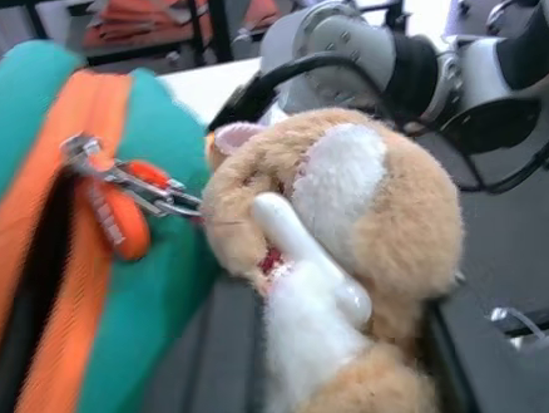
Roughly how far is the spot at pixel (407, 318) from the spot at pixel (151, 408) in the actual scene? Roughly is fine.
Approximately 4 cm
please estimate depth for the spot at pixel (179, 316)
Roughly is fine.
Approximately 9 cm
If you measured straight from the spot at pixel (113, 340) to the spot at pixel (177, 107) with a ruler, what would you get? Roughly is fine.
Approximately 8 cm
